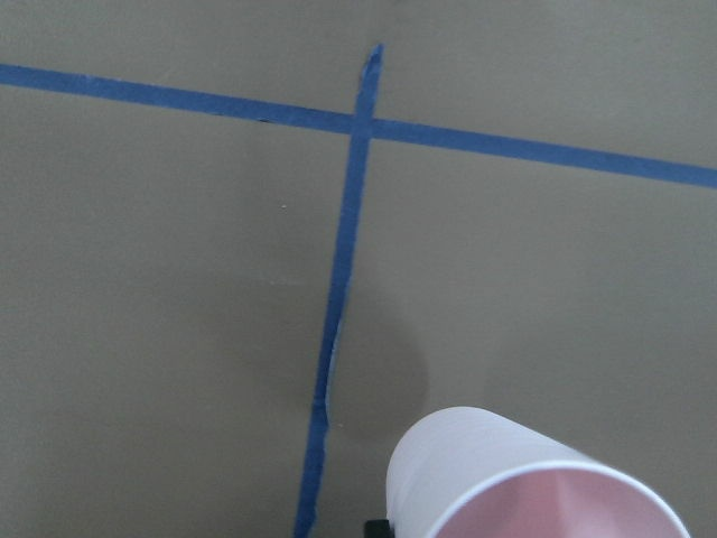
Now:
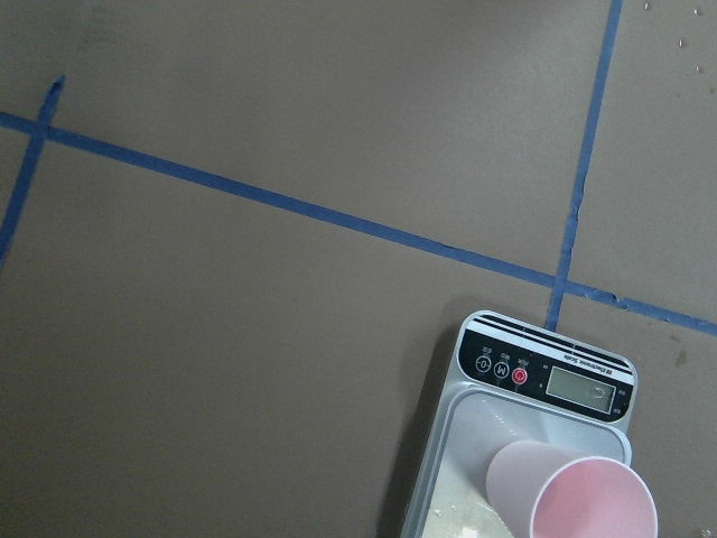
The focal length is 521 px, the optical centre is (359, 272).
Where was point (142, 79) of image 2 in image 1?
[479, 29]
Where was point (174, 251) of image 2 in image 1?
[562, 268]
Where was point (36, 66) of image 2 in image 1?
[336, 34]
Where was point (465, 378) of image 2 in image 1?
out of view
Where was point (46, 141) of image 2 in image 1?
[368, 139]
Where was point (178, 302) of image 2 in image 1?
[580, 338]
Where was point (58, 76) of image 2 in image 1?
[368, 44]
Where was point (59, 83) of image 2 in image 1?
[371, 53]
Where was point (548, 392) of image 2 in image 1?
out of view
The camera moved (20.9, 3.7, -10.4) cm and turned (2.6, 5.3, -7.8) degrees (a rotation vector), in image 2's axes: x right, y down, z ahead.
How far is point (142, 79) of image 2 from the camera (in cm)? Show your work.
In image 1: (479, 29)
Lens distortion: small
With the camera's turn undone = (479, 29) rotated by (-2.6, -5.3, 7.8) degrees = (456, 76)
Disparity in x = 456 − 142 = 314 px
Pixels from centre = 456 − 359 = 97 px
Depth = (focal length × move right − pixels from centre × move ahead) ÷ disparity = (521 × 20.9 − 97 × (-10.4)) ÷ 314 = (10888.9 − (-1008.8)) ÷ 314 = 11897.7 ÷ 314 = 37.9 cm
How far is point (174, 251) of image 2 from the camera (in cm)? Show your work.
In image 1: (562, 268)
Lens distortion: small
With the camera's turn undone = (562, 268) rotated by (-2.6, -5.3, 7.8) degrees = (506, 315)
Disparity in x = 506 − 174 = 332 px
Pixels from centre = 506 − 359 = 147 px
Depth = (focal length × move right − pixels from centre × move ahead) ÷ disparity = (521 × 20.9 − 147 × (-10.4)) ÷ 332 = (10888.9 − (-1528.8)) ÷ 332 = 12417.7 ÷ 332 = 37.4 cm
